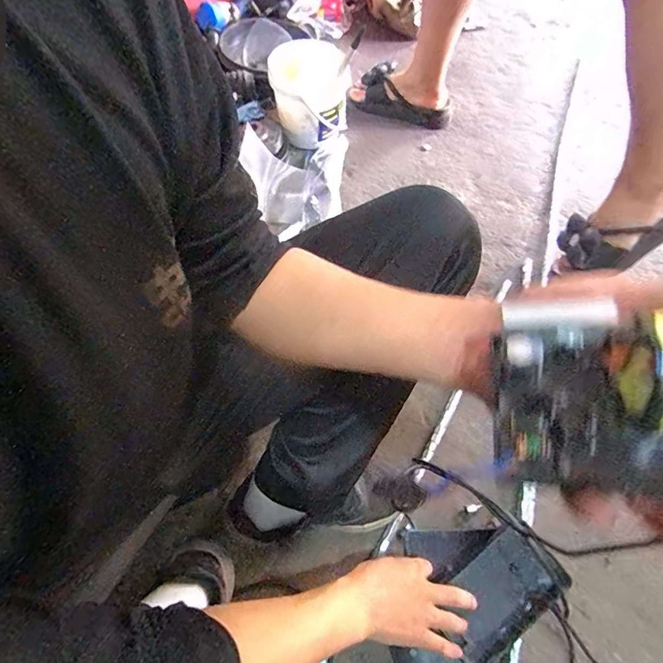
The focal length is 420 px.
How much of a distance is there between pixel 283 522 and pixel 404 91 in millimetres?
947

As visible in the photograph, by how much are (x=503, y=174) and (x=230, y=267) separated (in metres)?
0.829

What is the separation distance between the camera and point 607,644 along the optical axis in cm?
54.2

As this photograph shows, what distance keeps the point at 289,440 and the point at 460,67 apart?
109.7 cm

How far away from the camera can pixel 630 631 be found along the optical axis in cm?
55.2

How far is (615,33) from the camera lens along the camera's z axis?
104.0cm

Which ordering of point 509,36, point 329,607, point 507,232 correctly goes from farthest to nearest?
point 509,36, point 507,232, point 329,607

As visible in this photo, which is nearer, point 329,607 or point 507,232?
point 329,607

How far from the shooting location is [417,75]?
0.946 m

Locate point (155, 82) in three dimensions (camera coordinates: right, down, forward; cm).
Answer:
(-8.6, -12.2, 21.0)

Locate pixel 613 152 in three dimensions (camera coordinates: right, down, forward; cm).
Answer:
(61.2, -38.7, 92.8)

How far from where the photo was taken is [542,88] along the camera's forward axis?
1.083 m

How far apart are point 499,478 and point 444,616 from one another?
0.222 meters

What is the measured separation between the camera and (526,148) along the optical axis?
98.6cm

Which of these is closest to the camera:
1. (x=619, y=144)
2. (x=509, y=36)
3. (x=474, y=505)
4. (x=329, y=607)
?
(x=329, y=607)

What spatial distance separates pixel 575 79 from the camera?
3.499 feet

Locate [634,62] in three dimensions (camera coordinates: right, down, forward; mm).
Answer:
(400, -353, 566)

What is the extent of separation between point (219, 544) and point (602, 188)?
3.288ft

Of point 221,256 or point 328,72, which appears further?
point 328,72

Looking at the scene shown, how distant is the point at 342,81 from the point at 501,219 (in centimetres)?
45.2

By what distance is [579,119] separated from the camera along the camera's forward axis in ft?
3.451

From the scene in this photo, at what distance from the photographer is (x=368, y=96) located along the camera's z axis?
1.019 metres

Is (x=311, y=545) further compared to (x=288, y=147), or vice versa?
(x=288, y=147)
